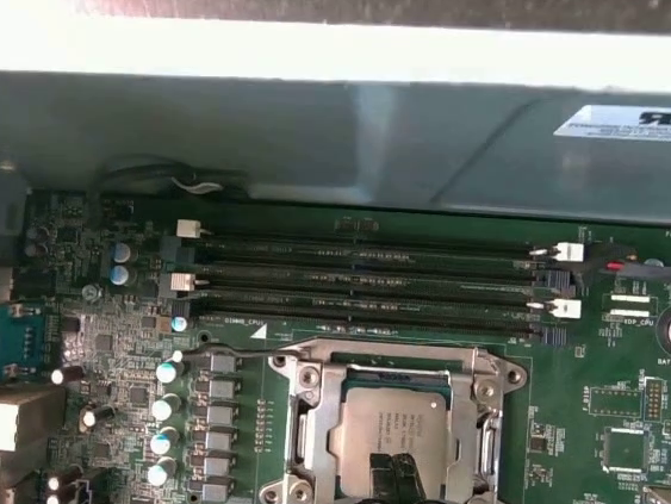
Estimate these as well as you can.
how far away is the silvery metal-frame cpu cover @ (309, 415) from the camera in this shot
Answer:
I'd say 180 mm.
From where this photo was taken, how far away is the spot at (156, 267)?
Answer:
192 mm, roughly.
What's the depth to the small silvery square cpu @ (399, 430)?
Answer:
About 178 mm from the camera.
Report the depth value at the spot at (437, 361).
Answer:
Looks like 185 mm.
